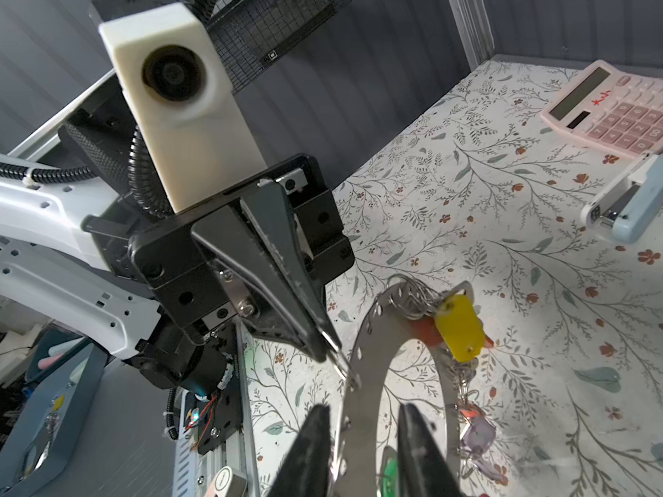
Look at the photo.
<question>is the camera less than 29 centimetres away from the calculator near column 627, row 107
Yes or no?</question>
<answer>no</answer>
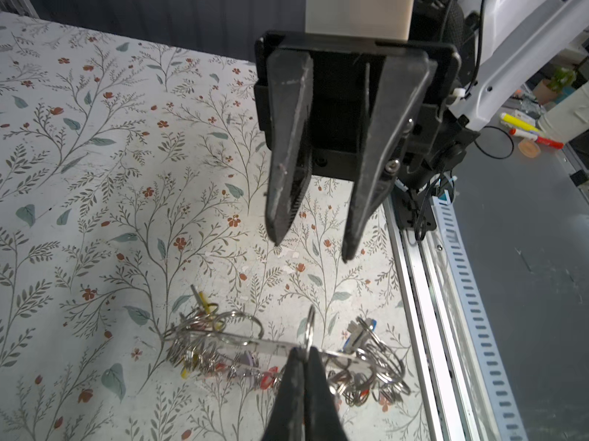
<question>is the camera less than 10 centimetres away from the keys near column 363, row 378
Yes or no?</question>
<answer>no</answer>
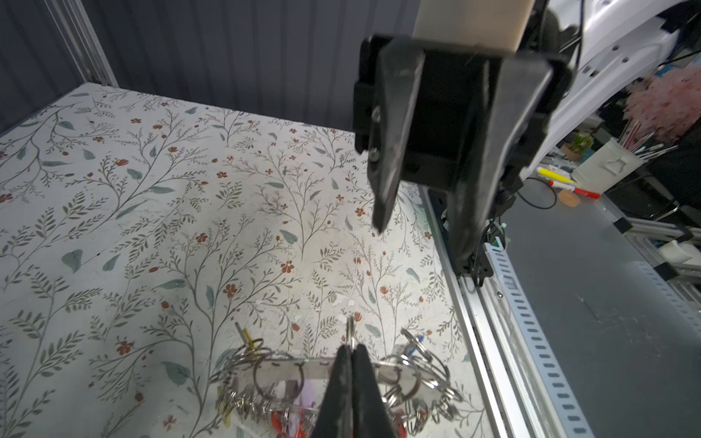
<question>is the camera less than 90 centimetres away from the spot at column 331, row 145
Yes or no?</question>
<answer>yes</answer>
